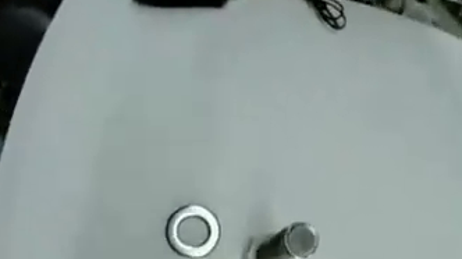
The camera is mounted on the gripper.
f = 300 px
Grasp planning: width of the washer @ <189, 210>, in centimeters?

3.5 centimeters.

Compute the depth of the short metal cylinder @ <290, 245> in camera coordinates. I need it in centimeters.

13.1 centimeters.

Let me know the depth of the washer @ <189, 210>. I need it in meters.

0.202 meters.

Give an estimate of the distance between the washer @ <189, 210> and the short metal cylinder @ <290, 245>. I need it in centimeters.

8.8 centimeters.

